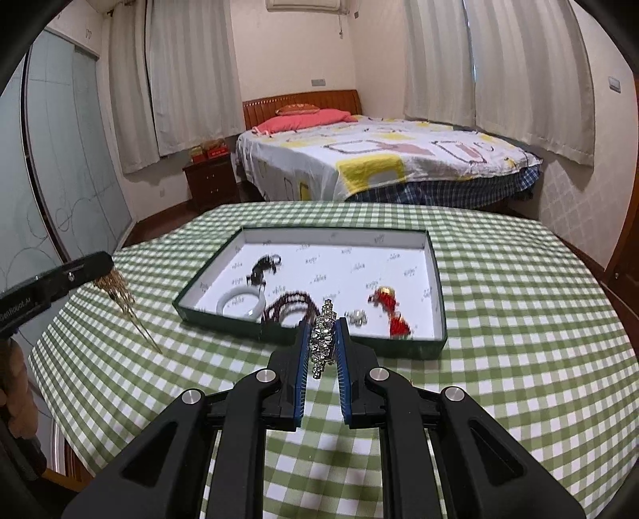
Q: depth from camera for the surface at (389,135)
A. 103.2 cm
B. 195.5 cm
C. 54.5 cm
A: A. 103.2 cm
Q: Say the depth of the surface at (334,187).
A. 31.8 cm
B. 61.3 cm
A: B. 61.3 cm
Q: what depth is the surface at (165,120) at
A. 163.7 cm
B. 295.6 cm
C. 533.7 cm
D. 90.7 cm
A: A. 163.7 cm
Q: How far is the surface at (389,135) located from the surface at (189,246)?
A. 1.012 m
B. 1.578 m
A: A. 1.012 m
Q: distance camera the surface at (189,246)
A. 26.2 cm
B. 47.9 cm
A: B. 47.9 cm
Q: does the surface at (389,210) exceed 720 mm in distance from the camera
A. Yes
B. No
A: B. No
